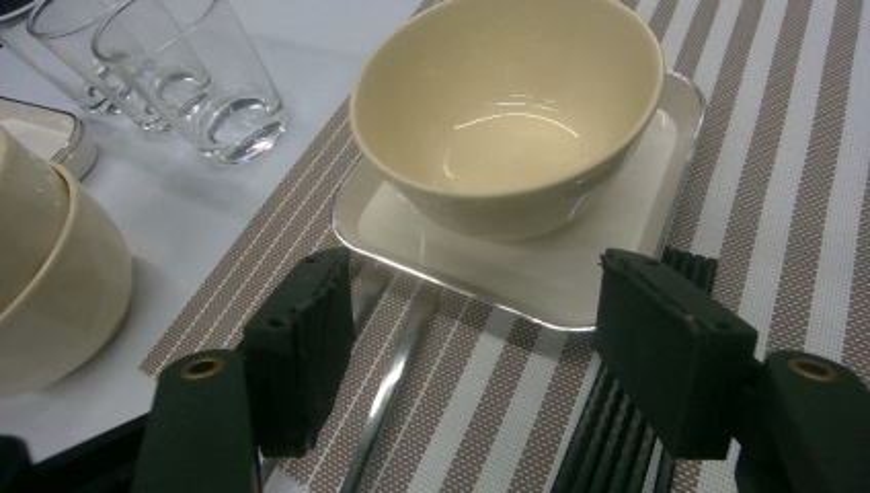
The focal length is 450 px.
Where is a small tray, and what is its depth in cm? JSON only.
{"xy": [532, 276], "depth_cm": 20.1}
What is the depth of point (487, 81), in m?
0.227
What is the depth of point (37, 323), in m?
0.185
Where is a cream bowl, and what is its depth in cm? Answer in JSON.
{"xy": [62, 319], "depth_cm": 19.4}
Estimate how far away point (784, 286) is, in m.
0.178
